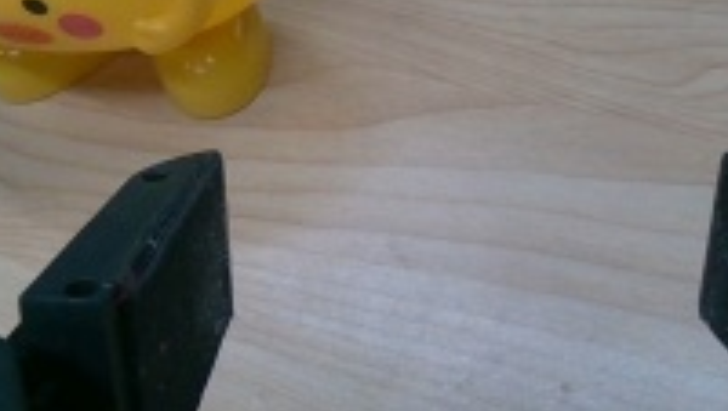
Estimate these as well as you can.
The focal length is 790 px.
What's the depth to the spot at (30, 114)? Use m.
That's 0.232 metres.
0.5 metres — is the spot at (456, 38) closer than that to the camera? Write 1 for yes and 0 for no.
1
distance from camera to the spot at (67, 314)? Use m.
Somewhere near 0.070 metres.
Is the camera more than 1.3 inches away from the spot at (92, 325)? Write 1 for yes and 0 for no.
1
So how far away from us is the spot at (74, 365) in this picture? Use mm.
It's 71 millimetres away.
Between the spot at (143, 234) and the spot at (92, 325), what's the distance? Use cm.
Somewhere around 1.3 centimetres.
